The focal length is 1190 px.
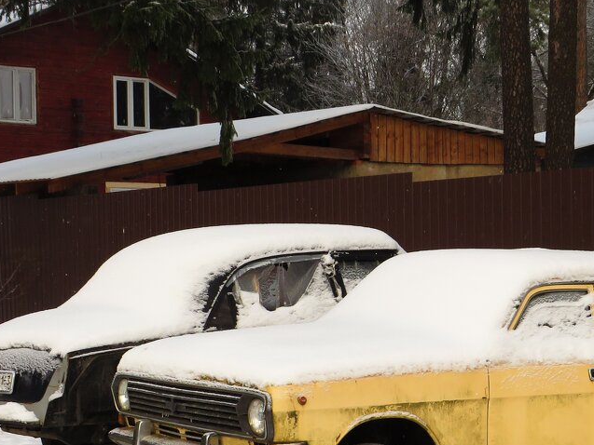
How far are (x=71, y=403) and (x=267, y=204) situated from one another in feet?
19.5

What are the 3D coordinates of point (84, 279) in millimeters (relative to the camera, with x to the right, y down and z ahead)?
(-2797, 758, 15834)

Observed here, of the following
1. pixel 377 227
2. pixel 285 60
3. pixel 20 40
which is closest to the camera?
pixel 377 227

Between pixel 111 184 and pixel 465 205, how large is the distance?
12.1m

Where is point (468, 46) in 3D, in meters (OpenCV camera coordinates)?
(2.98, -3.07, 20.62)

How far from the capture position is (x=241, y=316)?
28.6ft

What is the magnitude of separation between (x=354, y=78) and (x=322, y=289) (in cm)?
3279

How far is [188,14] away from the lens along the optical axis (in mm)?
15887

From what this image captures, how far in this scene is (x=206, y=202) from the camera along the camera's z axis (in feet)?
47.0

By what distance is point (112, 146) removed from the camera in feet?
73.8

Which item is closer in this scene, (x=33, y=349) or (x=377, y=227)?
(x=33, y=349)

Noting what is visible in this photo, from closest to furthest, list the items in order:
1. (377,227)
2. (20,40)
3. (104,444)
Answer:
(104,444) < (377,227) < (20,40)

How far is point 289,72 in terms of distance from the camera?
41719 millimetres

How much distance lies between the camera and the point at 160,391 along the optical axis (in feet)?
22.8

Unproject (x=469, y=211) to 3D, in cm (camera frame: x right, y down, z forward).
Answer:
(169, -11, 1161)

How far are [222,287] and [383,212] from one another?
13.2ft

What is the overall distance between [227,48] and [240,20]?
1.83ft

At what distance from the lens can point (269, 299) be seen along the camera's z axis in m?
8.84

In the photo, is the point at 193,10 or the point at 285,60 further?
the point at 285,60

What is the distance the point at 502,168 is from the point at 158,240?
39.1 feet

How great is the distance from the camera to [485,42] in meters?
39.8

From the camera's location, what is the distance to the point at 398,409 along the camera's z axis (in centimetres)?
643

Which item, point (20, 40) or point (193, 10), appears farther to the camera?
point (20, 40)
